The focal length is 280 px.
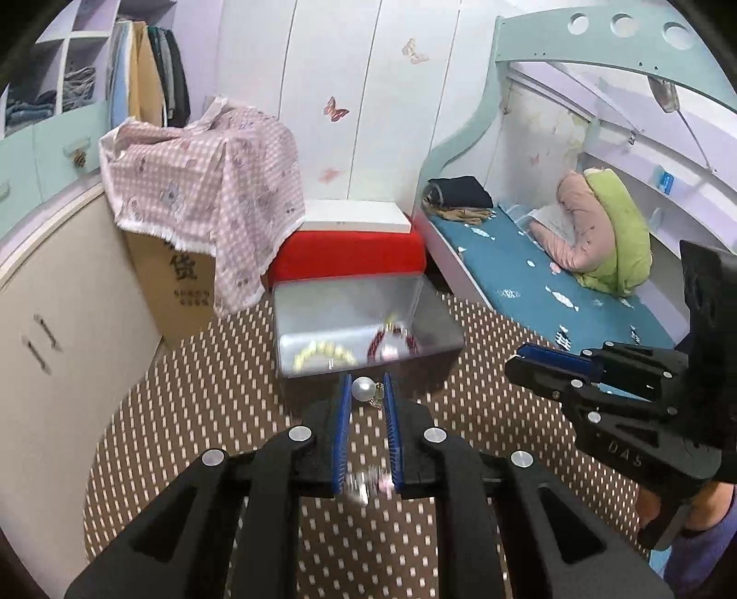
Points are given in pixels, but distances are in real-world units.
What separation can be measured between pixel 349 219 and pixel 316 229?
16.0 cm

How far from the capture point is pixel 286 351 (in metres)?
0.264

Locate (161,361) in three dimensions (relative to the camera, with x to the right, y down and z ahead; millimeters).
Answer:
(-213, 53, 231)

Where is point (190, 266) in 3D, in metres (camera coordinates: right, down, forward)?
(-0.591, -0.142, 0.797)

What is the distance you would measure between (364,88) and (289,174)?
58.1 centimetres

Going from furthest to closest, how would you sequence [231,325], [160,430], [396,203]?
[396,203] → [231,325] → [160,430]

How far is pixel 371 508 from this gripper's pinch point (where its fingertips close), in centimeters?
11.4

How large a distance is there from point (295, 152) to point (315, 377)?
4.236 feet

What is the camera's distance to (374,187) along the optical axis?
1467mm

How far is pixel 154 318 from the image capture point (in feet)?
2.997

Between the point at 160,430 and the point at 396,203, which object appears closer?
the point at 160,430

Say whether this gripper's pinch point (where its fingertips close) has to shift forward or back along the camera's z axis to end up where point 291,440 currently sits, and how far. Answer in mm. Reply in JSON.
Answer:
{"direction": "back", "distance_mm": 55}

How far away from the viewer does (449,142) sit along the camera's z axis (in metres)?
1.307

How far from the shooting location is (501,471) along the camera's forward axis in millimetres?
64

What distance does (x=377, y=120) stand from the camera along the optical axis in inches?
47.77

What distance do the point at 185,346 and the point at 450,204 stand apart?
131.0 centimetres

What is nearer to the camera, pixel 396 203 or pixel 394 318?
pixel 394 318

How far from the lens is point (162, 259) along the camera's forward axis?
0.757 metres

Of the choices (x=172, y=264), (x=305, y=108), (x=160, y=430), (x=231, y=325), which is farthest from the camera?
(x=305, y=108)

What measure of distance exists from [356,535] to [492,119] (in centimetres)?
174.3

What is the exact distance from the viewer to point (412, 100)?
1.151m

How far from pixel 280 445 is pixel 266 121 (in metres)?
1.225

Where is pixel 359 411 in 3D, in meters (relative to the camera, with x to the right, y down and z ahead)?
(-0.009, 0.087, 0.231)

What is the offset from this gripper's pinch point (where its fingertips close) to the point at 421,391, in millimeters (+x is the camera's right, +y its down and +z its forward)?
(45, 38, 111)

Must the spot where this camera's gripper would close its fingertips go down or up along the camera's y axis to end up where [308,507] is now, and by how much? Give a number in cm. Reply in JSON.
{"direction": "down", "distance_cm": 10.5}

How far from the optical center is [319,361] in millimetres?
260

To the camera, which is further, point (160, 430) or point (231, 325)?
point (231, 325)
